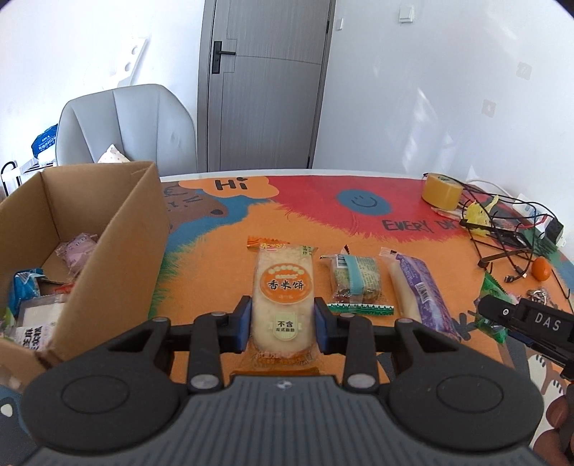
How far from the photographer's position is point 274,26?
4.495 ft

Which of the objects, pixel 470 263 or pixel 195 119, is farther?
pixel 195 119

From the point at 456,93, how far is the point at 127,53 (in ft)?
5.935

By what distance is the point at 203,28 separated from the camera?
4.132ft

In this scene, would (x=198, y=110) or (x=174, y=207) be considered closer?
(x=174, y=207)

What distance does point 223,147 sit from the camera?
1.814m

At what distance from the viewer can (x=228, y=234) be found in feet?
1.049

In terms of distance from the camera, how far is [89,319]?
10.6 centimetres

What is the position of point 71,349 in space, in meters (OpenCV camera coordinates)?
(-0.097, 0.050, 0.086)

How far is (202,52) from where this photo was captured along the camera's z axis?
4.458ft

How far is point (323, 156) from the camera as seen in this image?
1.875 metres

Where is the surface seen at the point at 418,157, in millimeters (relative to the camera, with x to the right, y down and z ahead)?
(567, -349, 983)

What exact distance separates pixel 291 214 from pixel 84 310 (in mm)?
303

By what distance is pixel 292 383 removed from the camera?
59 millimetres

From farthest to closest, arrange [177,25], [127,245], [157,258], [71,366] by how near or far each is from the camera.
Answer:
[177,25], [157,258], [127,245], [71,366]

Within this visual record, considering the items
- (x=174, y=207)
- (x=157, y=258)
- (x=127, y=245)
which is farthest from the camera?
(x=174, y=207)

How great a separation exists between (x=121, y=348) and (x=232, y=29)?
1902 millimetres

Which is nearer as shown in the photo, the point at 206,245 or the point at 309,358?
the point at 309,358

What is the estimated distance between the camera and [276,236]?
326mm

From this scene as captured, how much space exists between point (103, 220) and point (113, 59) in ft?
5.697

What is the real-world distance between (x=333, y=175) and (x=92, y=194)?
42.6 centimetres

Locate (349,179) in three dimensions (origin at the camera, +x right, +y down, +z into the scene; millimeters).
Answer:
(132, -121, 511)

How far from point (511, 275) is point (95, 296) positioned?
18.80 inches
